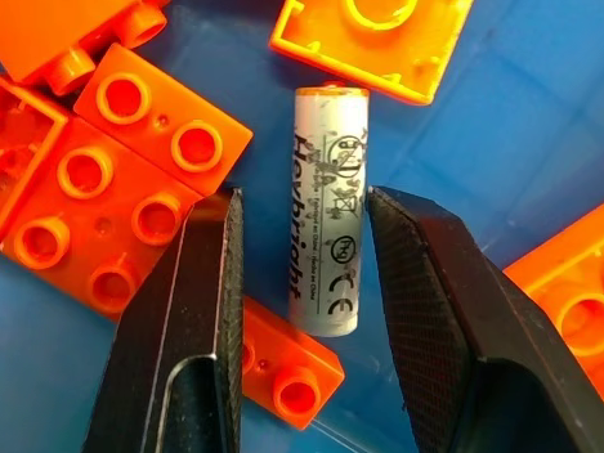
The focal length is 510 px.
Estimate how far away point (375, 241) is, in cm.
9.8
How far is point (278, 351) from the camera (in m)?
0.10
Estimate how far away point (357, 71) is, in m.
0.09
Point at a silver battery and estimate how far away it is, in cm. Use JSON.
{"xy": [329, 210], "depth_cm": 9.8}
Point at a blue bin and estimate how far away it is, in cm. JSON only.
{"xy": [544, 107], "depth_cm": 10.8}
